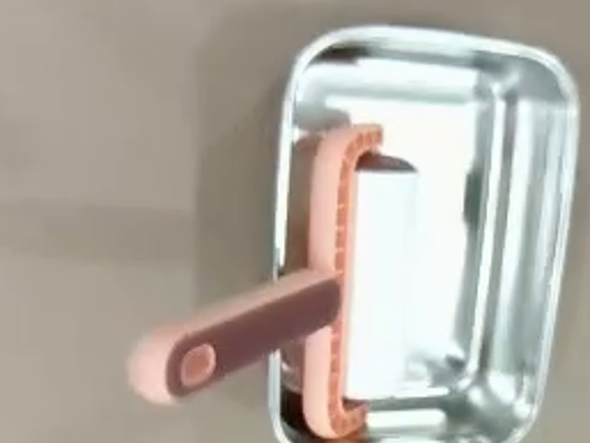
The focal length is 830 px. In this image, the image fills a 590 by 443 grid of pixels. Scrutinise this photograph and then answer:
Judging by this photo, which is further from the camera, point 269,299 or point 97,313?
point 97,313

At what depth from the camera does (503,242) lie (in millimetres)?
393

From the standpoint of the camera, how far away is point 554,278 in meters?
0.353

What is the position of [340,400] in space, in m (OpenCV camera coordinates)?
(0.019, 0.076, 0.349)

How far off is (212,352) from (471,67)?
0.196 metres

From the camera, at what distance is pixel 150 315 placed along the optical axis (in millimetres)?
376

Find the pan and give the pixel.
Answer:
(430, 278)

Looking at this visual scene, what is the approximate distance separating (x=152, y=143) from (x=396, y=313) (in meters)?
0.129

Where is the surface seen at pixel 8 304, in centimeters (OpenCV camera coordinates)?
(-13.0, 3.5, 36.2)

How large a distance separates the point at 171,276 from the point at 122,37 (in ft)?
0.356

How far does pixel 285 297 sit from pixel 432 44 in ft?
0.383

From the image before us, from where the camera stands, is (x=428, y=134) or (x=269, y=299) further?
(x=428, y=134)

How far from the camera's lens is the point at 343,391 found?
352 mm

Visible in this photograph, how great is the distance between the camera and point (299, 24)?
36.8 centimetres

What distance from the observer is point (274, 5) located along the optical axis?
0.364m

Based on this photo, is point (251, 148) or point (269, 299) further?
point (251, 148)

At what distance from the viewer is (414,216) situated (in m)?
0.347

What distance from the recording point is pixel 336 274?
13.06 inches
